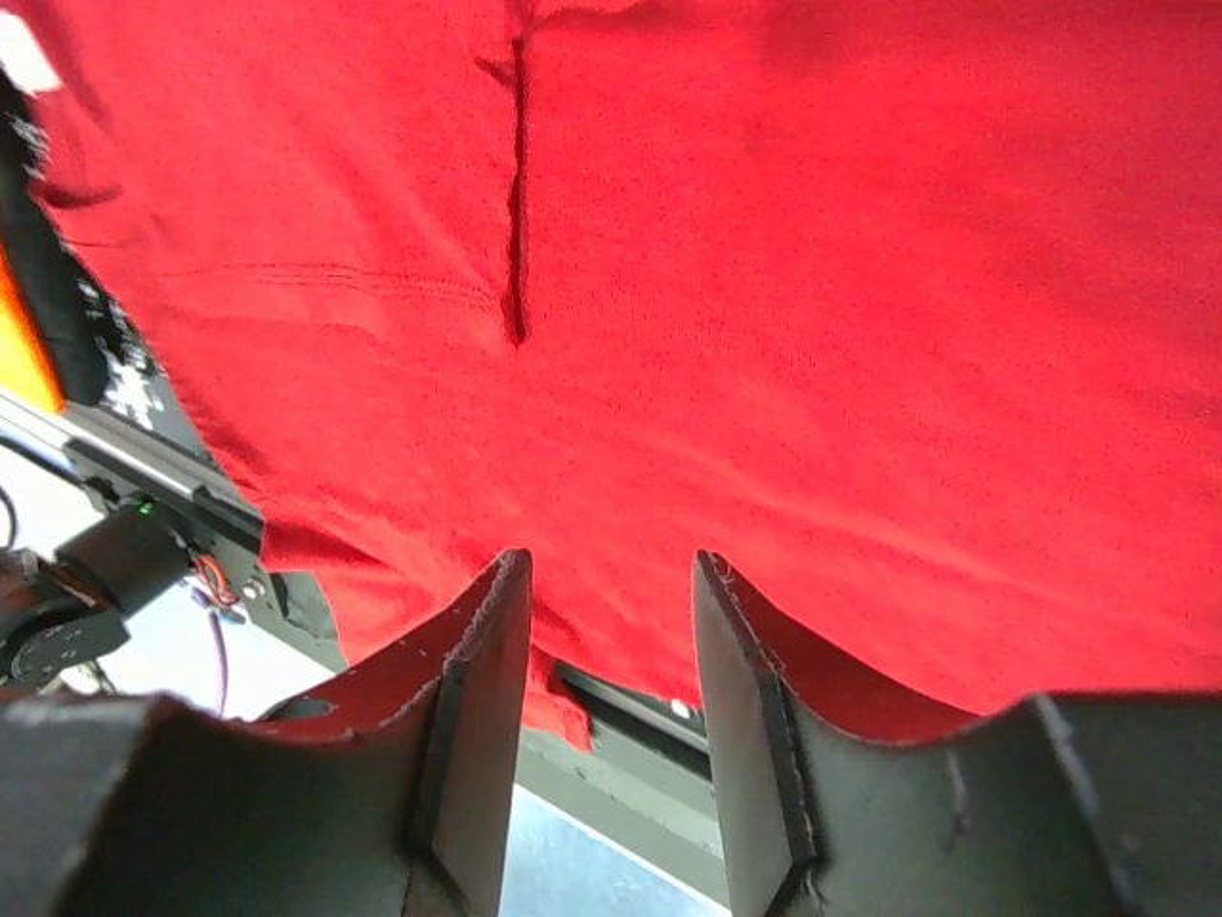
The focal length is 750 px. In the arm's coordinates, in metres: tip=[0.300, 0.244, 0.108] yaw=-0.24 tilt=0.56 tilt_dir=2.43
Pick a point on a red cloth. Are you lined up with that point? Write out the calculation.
Red cloth: at (863, 272)
Where the gripper would land: (773, 361)
Error right in the picture ≈ 0.021 m
Error up in the picture ≈ 0.031 m
Picture right, in the arm's axes = (cos(yaw), sin(yaw)) = (cos(-0.24), sin(-0.24)) = (0.971, -0.238)
Picture up, in the arm's axes = (-sin(yaw), cos(yaw)) = (0.238, 0.971)
Move = error right × picture right + error up × picture up = 0.021 × (0.971, -0.238) + 0.031 × (0.238, 0.971) = (0.028, 0.025) m
Target = tip + move = (0.300, 0.244) + (0.028, 0.025) = (0.328, 0.269) m
Length of the move = √(0.028² + 0.025²) = 0.038 m
Lined up (within 0.02 m)? 0.038 ≥ 0.02, so no
